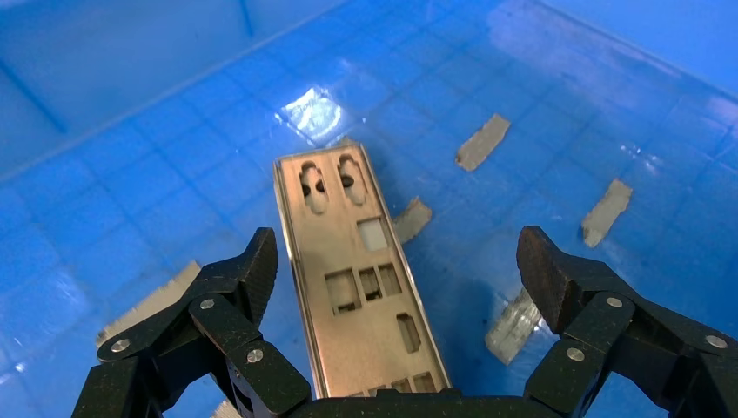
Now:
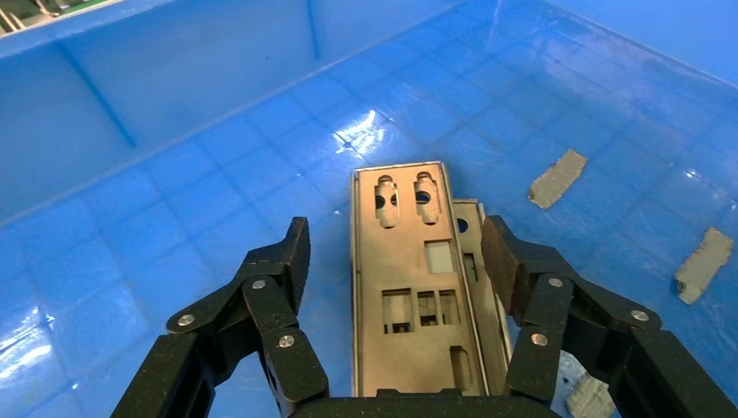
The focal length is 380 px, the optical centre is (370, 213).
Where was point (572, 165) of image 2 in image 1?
[496, 129]
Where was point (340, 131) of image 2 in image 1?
[278, 107]
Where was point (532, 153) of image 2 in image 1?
[460, 120]
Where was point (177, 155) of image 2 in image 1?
[111, 139]
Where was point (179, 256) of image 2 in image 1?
[120, 237]
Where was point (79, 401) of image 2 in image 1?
[26, 382]
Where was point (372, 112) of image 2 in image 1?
[309, 88]
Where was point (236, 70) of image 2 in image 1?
[165, 50]
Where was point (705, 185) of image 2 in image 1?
[612, 141]
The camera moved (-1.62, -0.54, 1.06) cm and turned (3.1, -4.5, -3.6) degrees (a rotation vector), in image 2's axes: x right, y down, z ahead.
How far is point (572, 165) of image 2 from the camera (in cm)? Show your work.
Match in image 1: (496, 129)
Lens distortion: small
Without the rotation = (496, 129) rotated by (-3.1, 4.5, 3.6) degrees = (533, 157)
Disparity in x = 533 - 572 = -39 px
Pixels from centre = 533 - 370 = 163 px
Depth = (focal length × move right - pixels from centre × move ahead) / disparity = (380 × (-1.62) - 163 × 1.06) / (-39) = (-615.6 - 172.78) / (-39) = -788.38 / (-39) = 20.2 cm
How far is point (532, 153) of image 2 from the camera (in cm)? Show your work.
Match in image 1: (460, 120)
Lens distortion: small
Without the rotation = (460, 120) rotated by (-3.1, 4.5, 3.6) degrees = (496, 146)
Disparity in x = 496 - 532 = -36 px
Pixels from centre = 496 - 370 = 126 px
Depth = (focal length × move right - pixels from centre × move ahead) / disparity = (380 × (-1.62) - 126 × 1.06) / (-36) = (-615.6 - 133.56) / (-36) = -749.16 / (-36) = 20.8 cm
